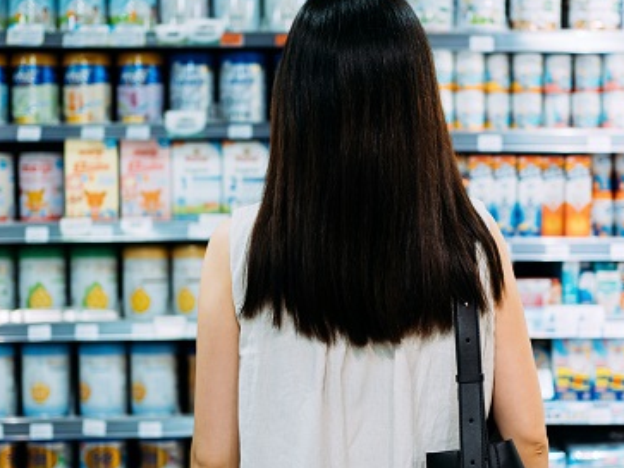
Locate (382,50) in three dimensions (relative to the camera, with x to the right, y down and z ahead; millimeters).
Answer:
(98, -255, 1441)

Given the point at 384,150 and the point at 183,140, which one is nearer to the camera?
the point at 384,150

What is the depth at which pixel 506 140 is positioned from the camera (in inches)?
133

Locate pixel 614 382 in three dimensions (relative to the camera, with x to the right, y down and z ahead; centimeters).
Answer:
(104, 51, 353)

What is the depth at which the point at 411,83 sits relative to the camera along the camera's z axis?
145cm

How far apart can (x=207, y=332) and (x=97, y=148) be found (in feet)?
6.78

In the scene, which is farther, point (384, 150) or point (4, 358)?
point (4, 358)

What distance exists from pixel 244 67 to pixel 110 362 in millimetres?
1083

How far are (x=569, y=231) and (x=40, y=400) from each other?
1882 millimetres

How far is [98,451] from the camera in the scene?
358 cm

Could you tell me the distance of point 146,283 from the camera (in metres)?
3.54

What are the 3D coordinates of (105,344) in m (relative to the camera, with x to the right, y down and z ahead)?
(-0.70, 0.37, 3.56)

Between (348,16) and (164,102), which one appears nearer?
(348,16)

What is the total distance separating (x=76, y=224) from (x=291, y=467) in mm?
2087

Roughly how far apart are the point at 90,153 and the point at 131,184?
17 cm

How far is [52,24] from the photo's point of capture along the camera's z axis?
3.55m

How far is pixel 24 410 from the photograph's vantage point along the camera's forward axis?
11.7 ft

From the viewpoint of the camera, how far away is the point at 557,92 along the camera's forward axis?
3.50m

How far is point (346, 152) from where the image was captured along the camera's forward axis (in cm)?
143

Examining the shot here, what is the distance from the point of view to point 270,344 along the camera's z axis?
1.54 meters

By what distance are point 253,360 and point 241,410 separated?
0.29 feet
